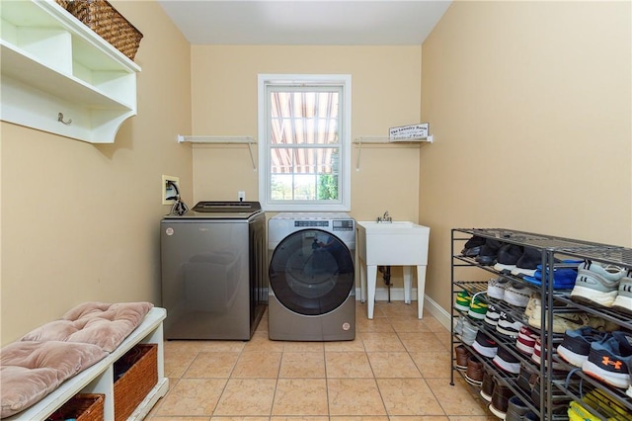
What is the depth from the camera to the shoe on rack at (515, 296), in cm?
118.1
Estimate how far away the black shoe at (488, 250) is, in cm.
132.5
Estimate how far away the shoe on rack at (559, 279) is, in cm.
95.8
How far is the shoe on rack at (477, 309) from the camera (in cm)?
140.3
